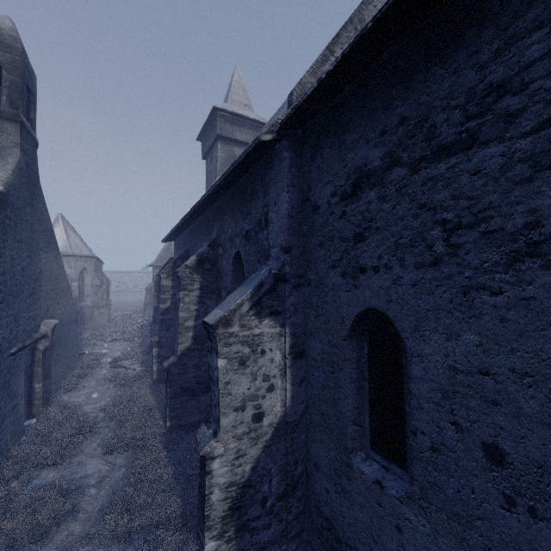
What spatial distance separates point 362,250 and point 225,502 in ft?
14.2

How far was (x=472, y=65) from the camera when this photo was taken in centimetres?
251

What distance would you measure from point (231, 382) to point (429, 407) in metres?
2.74

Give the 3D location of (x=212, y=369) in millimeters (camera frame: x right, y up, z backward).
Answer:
(-1051, -1565, -4574)

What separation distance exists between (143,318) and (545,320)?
1496 inches

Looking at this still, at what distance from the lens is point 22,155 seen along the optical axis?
8383mm

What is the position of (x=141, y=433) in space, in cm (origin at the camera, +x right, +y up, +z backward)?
(-380, -449, -783)

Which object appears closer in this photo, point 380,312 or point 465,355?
point 465,355

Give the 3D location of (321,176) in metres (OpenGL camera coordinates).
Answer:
(0.75, 1.60, -4.48)

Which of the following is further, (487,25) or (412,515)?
(412,515)

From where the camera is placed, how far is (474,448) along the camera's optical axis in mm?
2494

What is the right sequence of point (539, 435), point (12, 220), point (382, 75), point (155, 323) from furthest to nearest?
point (155, 323) > point (12, 220) > point (382, 75) > point (539, 435)

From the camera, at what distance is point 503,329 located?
7.56 feet

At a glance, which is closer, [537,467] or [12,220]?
[537,467]

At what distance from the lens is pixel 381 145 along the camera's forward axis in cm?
341

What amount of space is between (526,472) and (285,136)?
5.16m

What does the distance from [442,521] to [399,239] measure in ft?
9.54

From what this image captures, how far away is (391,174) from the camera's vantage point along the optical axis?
10.8 ft

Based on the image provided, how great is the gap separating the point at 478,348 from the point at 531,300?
0.59 metres

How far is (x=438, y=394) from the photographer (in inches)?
110

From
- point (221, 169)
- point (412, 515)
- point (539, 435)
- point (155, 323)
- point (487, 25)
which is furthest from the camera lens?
point (221, 169)

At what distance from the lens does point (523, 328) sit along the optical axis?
2.19m

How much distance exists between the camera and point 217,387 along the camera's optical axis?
14.2 feet
